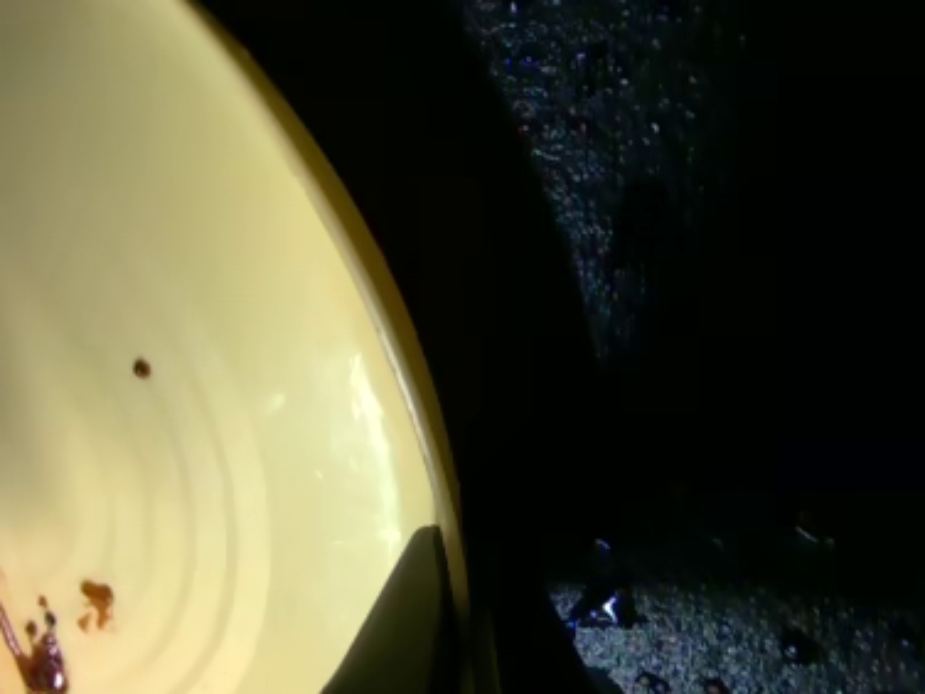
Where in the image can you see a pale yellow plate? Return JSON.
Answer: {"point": [45, 207]}
